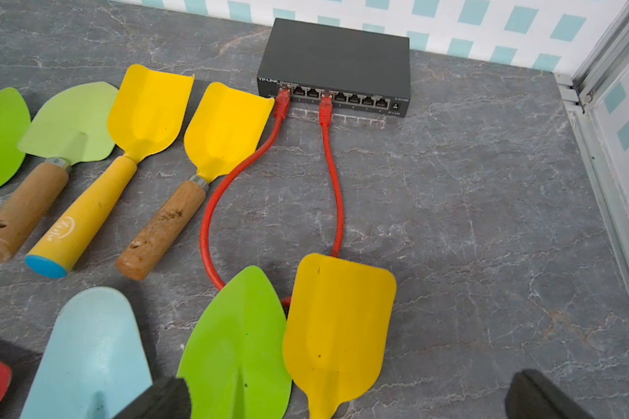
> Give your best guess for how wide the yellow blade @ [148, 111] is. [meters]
Probably around 0.067 m.
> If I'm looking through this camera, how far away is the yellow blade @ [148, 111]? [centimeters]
It's roughly 33.0 cm from the lens.
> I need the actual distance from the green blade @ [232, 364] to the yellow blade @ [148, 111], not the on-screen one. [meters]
It's about 0.240 m.
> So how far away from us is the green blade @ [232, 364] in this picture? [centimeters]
About 23.4 cm from the camera.
